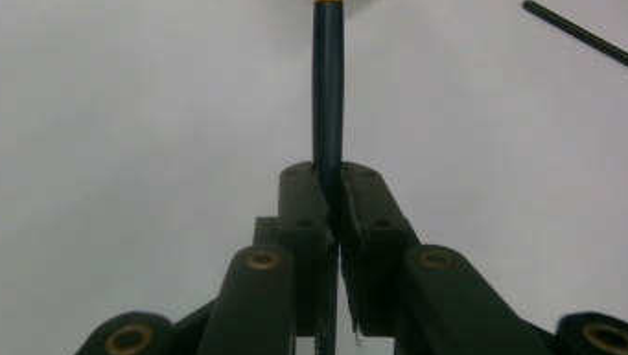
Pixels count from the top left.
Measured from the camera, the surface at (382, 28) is 9.0 inches away.
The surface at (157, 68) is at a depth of 7.0 inches.
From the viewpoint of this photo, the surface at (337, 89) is 3.4 inches away.
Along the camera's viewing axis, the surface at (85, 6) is 7.1 inches out.
